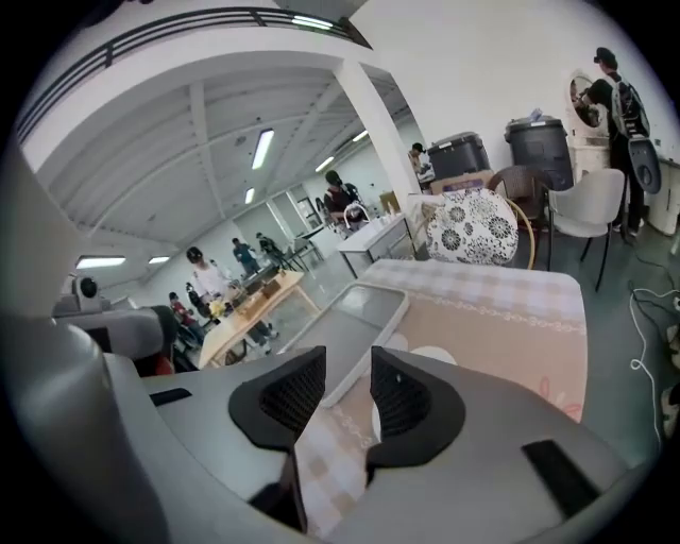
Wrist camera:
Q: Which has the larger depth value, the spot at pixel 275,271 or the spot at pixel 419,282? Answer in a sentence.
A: I'd go with the spot at pixel 275,271.
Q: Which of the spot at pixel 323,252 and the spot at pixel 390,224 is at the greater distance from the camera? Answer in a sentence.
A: The spot at pixel 323,252 is the farther one.
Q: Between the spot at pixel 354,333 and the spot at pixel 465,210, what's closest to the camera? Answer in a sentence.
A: The closer one is the spot at pixel 354,333.
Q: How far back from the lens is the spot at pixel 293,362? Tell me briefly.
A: Depth: 0.076 m.
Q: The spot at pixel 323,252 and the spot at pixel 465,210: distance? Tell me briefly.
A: Looks like 3.856 m.
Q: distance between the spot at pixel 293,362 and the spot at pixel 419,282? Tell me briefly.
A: approx 0.405 m
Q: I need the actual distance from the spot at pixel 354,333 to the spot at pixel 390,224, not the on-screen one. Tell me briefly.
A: Around 1.275 m.
